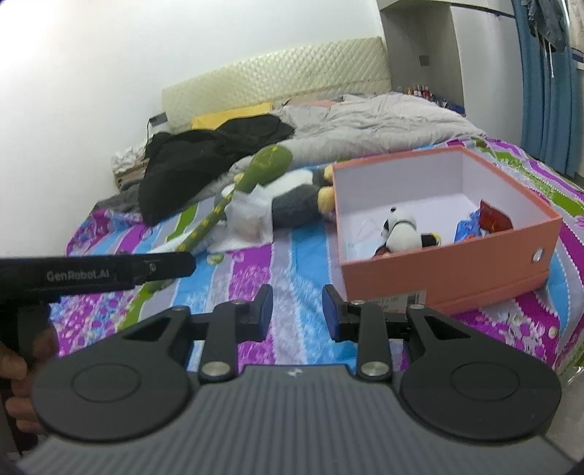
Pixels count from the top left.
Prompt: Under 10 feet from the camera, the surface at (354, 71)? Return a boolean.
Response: True

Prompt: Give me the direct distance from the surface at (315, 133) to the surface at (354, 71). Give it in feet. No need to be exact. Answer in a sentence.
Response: A straight line from the surface at (315, 133) to the surface at (354, 71) would be 4 feet long.

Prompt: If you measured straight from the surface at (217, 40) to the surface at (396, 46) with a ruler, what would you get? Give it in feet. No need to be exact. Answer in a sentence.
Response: The distance of the surface at (217, 40) from the surface at (396, 46) is about 5 feet.

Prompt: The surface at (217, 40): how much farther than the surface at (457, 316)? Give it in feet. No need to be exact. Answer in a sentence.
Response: The depth offset of the surface at (217, 40) relative to the surface at (457, 316) is 5 feet.

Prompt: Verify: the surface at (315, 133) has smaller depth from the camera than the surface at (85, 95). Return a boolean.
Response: True

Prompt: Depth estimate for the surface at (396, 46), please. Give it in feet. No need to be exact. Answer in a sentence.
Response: The distance from the camera to the surface at (396, 46) is 6 feet.

